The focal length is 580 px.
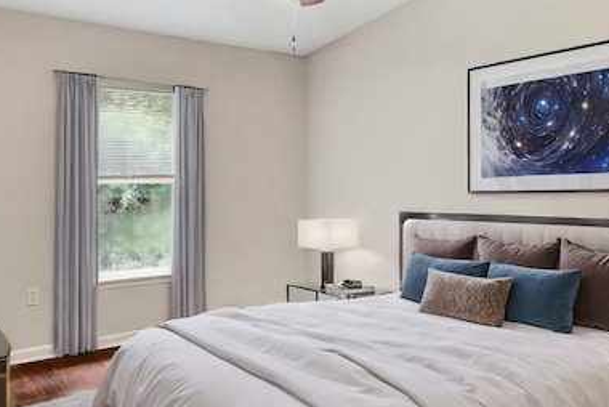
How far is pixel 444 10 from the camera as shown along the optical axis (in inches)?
165

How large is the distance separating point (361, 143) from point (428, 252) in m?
1.49

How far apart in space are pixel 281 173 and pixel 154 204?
49.1 inches

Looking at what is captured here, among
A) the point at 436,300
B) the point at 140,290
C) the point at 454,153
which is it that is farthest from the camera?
the point at 140,290

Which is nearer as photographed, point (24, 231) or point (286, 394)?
point (286, 394)

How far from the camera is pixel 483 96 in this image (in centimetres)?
390

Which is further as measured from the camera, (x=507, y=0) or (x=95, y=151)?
(x=95, y=151)

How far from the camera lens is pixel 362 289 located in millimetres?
4591

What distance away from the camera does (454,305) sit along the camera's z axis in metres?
3.11

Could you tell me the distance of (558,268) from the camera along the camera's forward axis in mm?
3186

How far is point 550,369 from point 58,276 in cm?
366

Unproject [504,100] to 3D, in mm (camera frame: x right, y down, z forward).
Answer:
(1327, -687, 3755)

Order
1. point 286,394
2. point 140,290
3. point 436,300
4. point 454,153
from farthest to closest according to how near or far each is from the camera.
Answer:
point 140,290
point 454,153
point 436,300
point 286,394

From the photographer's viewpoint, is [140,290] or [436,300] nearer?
[436,300]

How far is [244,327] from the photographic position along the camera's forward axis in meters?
2.87

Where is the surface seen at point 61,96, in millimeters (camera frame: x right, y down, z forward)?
(-1852, -821, 4535)

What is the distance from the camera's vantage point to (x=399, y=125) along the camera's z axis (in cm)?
463

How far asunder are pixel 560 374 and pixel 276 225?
3721 mm

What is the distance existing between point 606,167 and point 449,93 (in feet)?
4.32

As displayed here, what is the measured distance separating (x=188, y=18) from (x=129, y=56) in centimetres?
63

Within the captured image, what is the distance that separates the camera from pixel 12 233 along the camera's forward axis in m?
4.41

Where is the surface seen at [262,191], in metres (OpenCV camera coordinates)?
(-0.40, -0.12, 5.56)

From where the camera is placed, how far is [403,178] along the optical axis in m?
4.61
